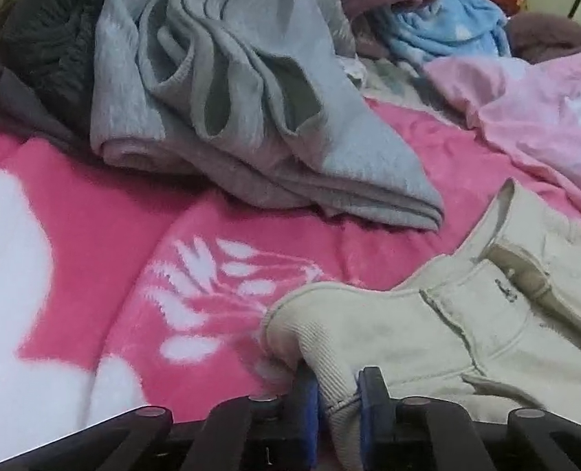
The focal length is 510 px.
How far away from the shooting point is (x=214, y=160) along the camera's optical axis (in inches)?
8.25

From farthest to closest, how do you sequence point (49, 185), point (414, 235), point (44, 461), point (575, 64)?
point (575, 64), point (414, 235), point (49, 185), point (44, 461)

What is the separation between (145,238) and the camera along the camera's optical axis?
0.19 m

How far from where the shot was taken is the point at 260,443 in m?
0.09

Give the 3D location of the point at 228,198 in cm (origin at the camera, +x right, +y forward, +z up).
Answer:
(-2.8, 23.2, 1.7)

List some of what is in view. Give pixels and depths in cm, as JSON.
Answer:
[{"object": "beige corduroy trousers", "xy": [508, 327], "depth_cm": 21.5}, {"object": "light blue patterned garment", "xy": [445, 24], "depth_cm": 75.9}, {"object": "black ribbed garment", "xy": [60, 4], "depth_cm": 22.0}, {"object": "grey knit garment", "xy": [232, 64], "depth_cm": 19.4}]

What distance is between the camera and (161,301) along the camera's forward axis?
156 millimetres

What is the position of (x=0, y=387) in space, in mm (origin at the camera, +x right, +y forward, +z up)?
(-71, 107, -36)

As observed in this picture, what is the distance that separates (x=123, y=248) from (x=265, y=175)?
0.254ft

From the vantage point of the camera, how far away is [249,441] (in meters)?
0.09

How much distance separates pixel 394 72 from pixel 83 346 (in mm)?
656

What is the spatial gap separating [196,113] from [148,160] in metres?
0.03

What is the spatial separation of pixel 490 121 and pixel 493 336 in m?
0.52

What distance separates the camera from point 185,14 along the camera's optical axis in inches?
8.59

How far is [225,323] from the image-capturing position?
0.537 ft

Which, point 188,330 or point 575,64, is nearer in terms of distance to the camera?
point 188,330

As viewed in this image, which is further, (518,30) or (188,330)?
(518,30)

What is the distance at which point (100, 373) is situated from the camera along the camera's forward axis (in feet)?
0.41
